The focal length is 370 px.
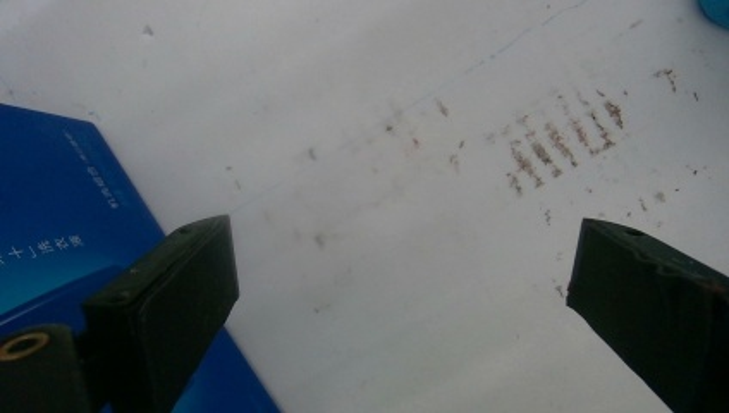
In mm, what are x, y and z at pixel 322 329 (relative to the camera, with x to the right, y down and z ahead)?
(-26, 74, 227)

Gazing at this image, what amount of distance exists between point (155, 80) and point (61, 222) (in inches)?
3.89

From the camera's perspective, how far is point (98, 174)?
0.198 meters

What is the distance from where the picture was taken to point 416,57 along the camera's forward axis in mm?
208

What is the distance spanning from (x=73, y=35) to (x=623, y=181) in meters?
0.328

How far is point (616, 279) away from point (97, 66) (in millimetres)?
270

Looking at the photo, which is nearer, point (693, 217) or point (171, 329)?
point (171, 329)

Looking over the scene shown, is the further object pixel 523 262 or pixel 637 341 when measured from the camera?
pixel 523 262

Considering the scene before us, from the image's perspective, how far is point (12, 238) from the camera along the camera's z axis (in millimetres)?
137

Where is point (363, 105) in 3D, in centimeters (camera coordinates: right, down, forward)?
(-0.1, -5.7, 21.2)

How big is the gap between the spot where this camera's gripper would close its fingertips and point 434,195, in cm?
10.7

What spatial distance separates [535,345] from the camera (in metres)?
0.222

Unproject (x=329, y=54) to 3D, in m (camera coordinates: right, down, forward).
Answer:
(-0.020, -0.086, 0.210)

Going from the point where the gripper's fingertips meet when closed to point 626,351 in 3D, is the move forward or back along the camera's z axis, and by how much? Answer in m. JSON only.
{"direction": "back", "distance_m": 0.038}

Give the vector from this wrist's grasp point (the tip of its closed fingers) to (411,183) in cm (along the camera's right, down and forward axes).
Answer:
(1.7, -2.1, 10.2)

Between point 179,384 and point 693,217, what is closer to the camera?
point 179,384

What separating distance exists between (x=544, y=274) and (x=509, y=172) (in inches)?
2.48

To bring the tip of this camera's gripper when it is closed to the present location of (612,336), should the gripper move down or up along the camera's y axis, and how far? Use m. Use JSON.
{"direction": "down", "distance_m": 0.020}

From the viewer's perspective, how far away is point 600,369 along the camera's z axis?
222mm

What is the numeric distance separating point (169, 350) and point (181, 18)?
0.687 ft

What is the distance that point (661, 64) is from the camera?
20.3 centimetres

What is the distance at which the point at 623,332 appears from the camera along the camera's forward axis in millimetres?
77

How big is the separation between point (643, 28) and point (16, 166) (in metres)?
0.312

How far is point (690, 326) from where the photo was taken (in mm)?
62

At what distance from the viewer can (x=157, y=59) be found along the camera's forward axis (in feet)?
0.705
